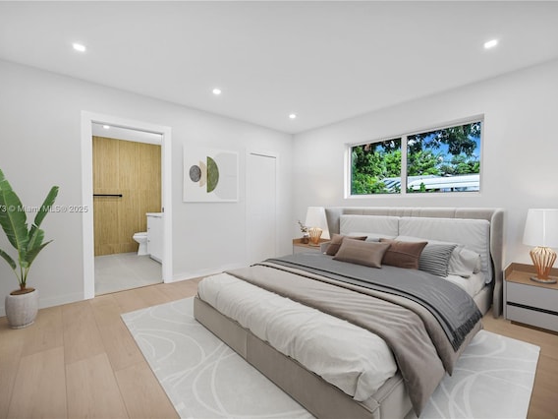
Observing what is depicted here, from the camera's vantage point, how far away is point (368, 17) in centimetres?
211

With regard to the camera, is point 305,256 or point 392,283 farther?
point 305,256

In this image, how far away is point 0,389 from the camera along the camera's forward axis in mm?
1703

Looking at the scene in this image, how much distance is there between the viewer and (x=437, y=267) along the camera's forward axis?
268cm

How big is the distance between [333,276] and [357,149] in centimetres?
286

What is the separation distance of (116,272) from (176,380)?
3.22 m

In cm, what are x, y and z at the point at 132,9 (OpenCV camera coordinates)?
(-112, -152, 203)

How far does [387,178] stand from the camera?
4263 millimetres

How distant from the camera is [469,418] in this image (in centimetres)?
152

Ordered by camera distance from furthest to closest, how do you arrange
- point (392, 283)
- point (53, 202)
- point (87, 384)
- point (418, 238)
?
point (418, 238) → point (53, 202) → point (392, 283) → point (87, 384)

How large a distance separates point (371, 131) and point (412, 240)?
6.37ft

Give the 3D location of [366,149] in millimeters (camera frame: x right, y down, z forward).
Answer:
(1461, -994, 4518)

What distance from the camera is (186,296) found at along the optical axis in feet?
11.1

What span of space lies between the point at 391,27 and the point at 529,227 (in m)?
2.27

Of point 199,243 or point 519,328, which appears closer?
point 519,328

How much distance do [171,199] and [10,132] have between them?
180cm

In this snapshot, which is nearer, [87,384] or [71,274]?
[87,384]

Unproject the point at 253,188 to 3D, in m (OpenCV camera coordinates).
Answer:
(-0.47, -0.39, 4.98)

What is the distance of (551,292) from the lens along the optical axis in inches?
96.9

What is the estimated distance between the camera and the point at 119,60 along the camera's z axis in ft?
9.00

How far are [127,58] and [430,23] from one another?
9.19 ft

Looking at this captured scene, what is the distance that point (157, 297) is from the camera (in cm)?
335

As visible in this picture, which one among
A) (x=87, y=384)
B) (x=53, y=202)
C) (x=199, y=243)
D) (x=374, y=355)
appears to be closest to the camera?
(x=374, y=355)
